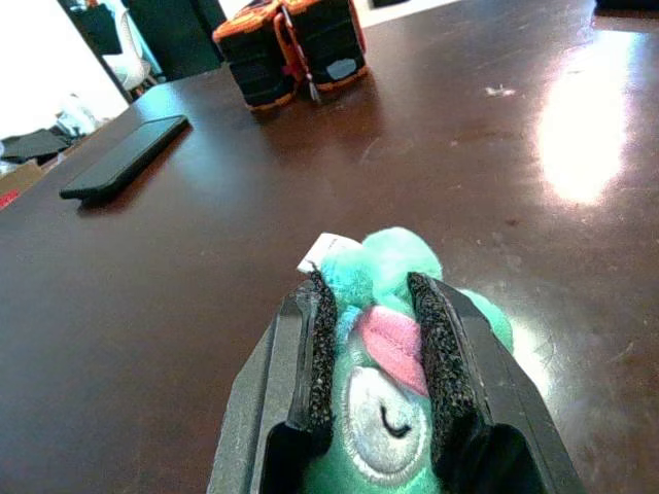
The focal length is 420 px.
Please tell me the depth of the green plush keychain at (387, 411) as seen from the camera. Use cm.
It's about 8.6 centimetres away.
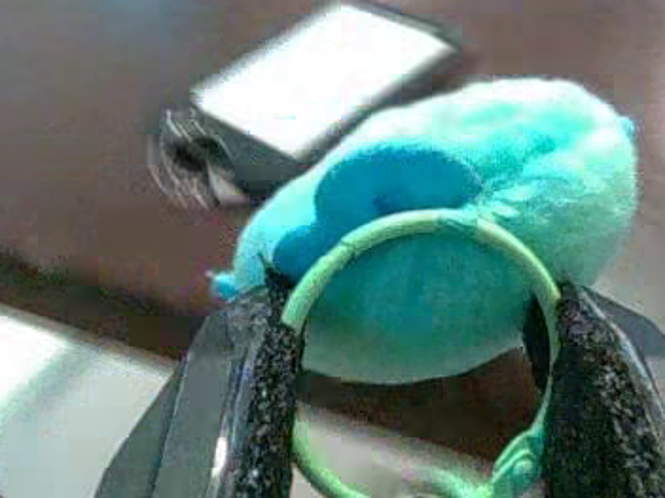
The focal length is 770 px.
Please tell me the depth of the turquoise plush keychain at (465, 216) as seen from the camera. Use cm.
It's about 10.1 centimetres away.
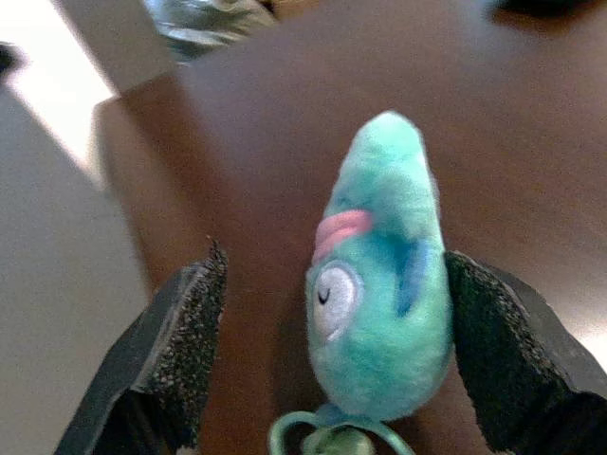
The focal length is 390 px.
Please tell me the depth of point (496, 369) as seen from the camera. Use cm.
It's about 7.9 centimetres away.
